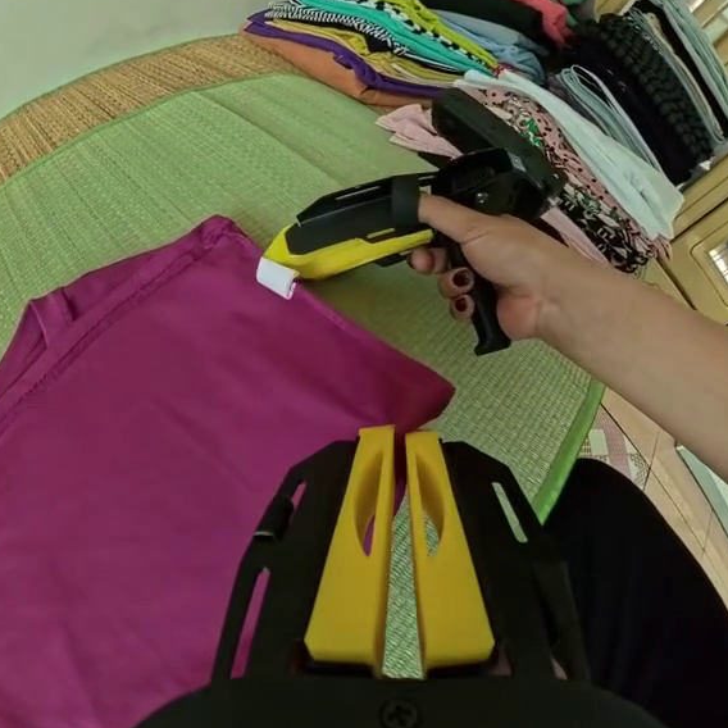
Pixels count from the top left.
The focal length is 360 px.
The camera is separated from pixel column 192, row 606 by 15.6 cm.
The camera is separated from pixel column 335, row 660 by 5.2 cm.
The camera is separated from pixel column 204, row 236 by 27.4 cm.
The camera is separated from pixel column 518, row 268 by 18.8 cm.
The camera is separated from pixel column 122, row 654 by 13.2 cm.
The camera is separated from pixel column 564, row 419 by 28.5 cm.
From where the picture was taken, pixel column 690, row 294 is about 83.7 cm away.
